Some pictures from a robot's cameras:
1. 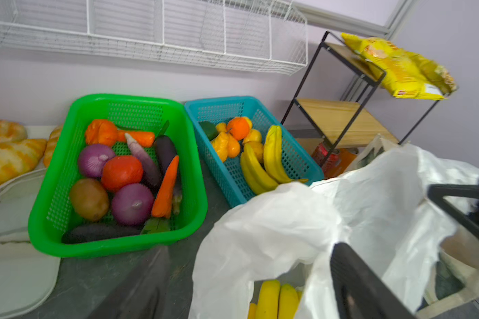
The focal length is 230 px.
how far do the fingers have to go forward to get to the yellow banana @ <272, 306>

0.147 meters

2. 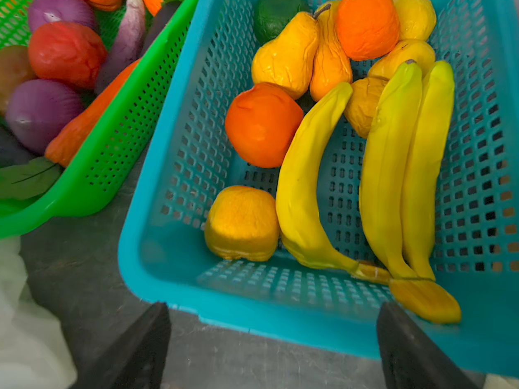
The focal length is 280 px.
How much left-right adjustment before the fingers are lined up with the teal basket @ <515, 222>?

Right by 0.155 meters

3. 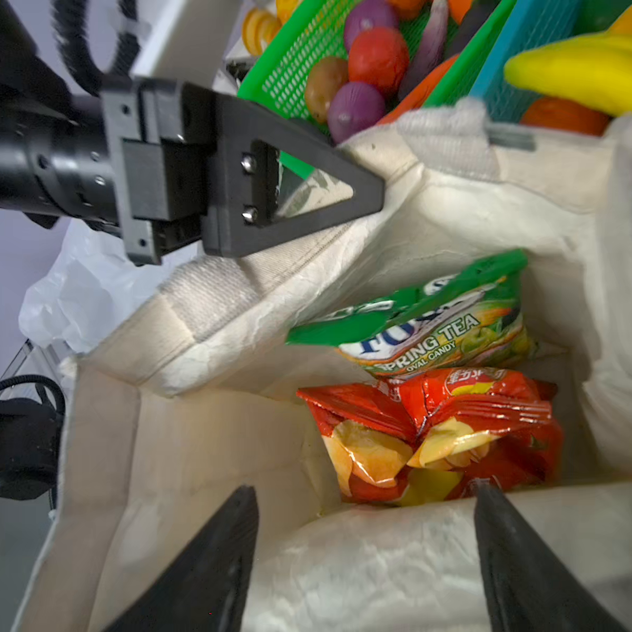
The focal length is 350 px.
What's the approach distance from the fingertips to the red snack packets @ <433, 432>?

0.089 meters

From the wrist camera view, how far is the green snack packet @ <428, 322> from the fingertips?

0.111 meters

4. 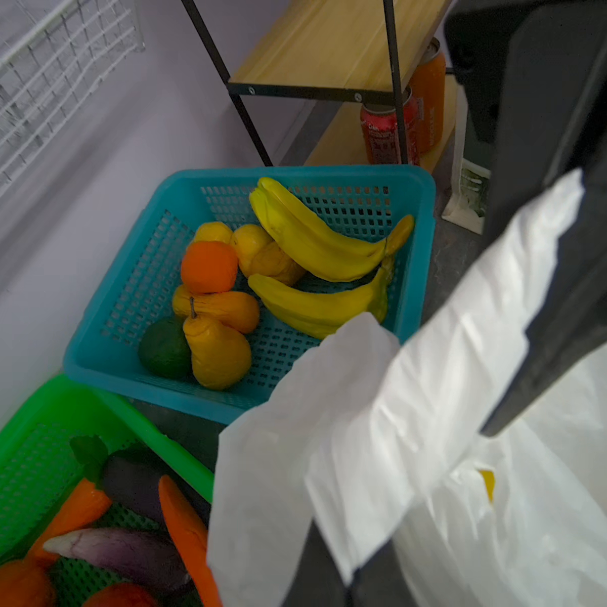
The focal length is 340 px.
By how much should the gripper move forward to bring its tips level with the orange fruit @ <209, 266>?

0.309 meters

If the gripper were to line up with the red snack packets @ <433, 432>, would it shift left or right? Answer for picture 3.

Right

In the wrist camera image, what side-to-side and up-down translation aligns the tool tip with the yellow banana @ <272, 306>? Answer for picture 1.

Right by 0.044 meters and down by 0.312 meters

